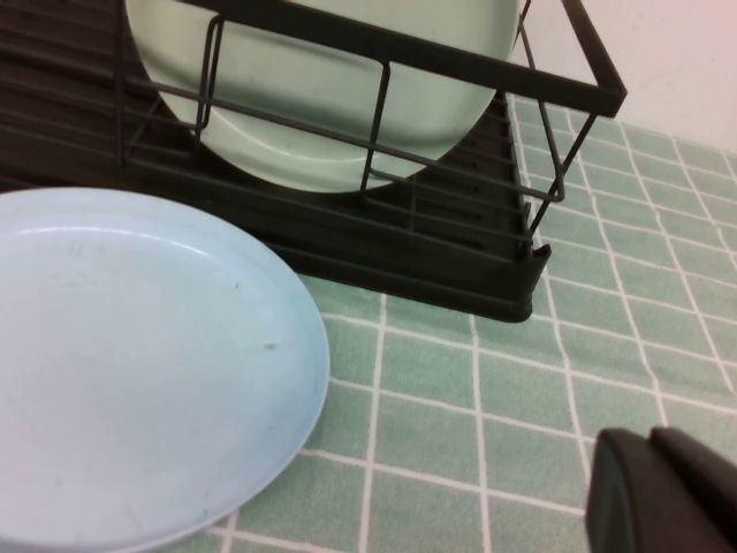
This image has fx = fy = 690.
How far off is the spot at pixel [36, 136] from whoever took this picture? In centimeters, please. That's 36.3 cm.
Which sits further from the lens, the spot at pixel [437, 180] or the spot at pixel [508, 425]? I think the spot at pixel [437, 180].
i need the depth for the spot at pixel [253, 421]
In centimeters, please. Roughly 29.0 cm from the viewpoint.
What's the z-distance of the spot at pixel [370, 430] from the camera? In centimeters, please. I'd say 29.9 cm.
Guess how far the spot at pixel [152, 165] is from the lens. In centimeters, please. The spot at pixel [152, 165] sits about 36.6 cm away.
